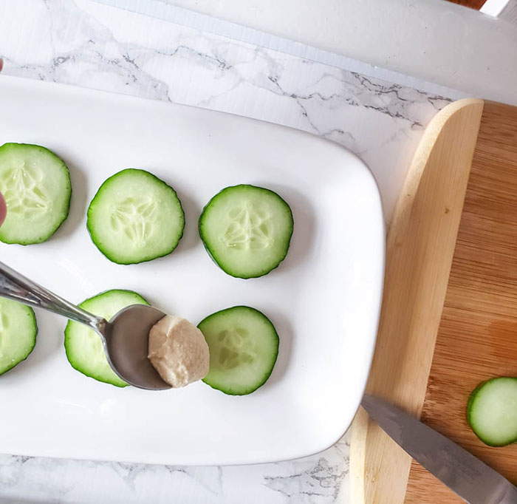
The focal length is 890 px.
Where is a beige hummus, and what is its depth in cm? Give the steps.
Location: (178, 351)
Opposite edges: (163, 317), (192, 381)
Apparent size = √((192 - 163)² + (381 - 317)²) = 70 px
Physical size ≈ 3.0 cm
Depth = focal length × physical size / apparent size = 890 × 3.0 / 70 = 38.1 cm
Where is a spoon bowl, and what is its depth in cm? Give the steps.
Location: (133, 346)
Opposite edges: (127, 307), (140, 388)
Apparent size = √((140 - 127)² + (388 - 307)²) = 82 px
Physical size ≈ 3.5 cm
Depth = focal length × physical size / apparent size = 890 × 3.5 / 82 = 38.0 cm
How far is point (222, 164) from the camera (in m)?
0.403
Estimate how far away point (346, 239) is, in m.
0.404
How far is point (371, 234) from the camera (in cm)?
39.3
